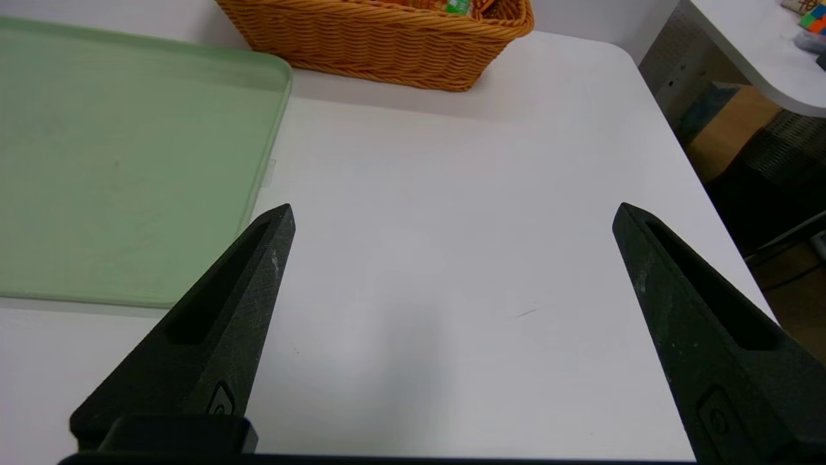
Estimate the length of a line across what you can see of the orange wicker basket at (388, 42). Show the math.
Actual size ≈ 23.9 cm
Edge pixels: (250, 45), (506, 45)
Apparent size = 506 − 250 = 256 px
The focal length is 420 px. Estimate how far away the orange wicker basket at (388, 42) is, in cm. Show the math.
Distance = focal length × actual size ÷ apparent size = 420 × 23.9 ÷ 256 = 39.2 cm
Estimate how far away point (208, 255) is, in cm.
27.6
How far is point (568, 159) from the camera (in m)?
0.394
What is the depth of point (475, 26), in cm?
34.1
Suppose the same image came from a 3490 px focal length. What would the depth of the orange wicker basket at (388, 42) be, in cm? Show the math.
Distance = focal length × actual size ÷ apparent size = 3490 × 23.9 ÷ 256 = 325.8 cm
